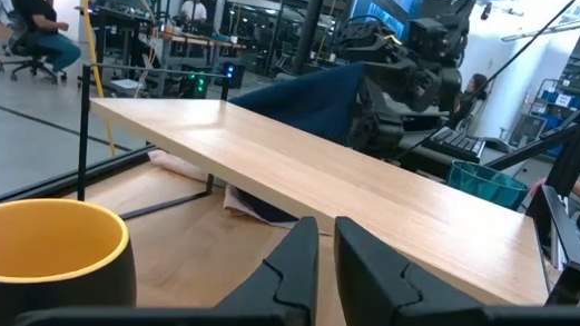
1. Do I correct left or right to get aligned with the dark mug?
Left
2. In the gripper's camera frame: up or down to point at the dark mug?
Down
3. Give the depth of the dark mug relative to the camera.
23.1 centimetres
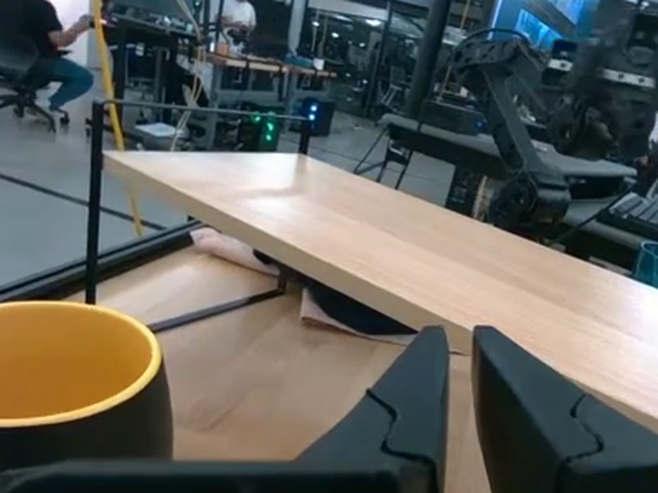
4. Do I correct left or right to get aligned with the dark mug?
Left
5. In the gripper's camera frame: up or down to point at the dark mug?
Down
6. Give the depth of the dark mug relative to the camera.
23.0 centimetres
